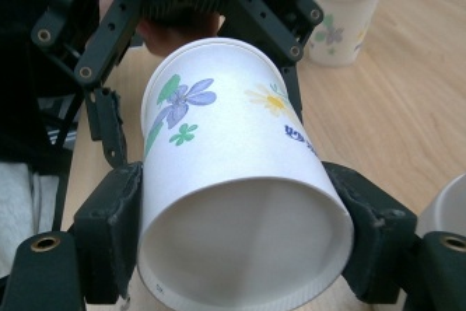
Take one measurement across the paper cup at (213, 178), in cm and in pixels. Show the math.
True size ≈ 4.7 cm
Edges: (144, 177), (328, 182)
Size in pixels = √((328 - 144)² + (182 - 177)²) = 184 px
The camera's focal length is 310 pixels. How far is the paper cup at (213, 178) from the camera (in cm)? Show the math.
Distance = focal length · true size / size in pixels = 310 · 4.7 / 184 = 7.9 cm
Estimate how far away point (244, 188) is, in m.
0.069
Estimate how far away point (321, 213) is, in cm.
7.2
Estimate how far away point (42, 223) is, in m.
0.286
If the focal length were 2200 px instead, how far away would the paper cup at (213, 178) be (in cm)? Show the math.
Distance = focal length · true size / size in pixels = 2200 · 4.7 / 184 = 56.2 cm
